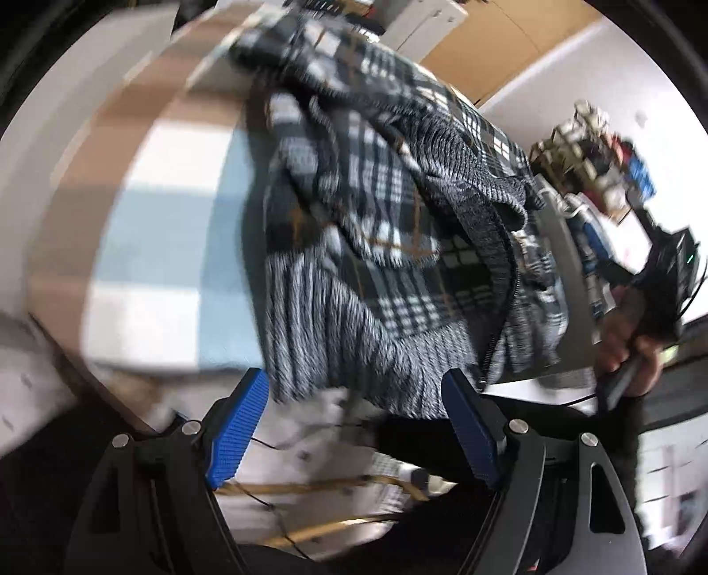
Point (374, 231) appears at a camera distance of 13.5 cm.
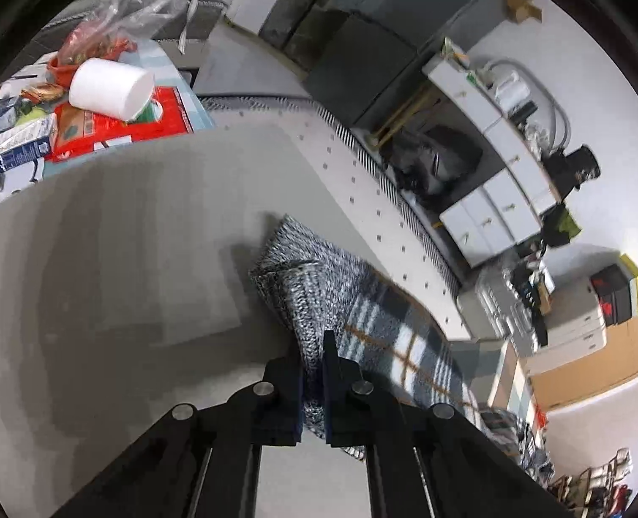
Point (324, 61) appears at a camera distance of 120.3 cm.
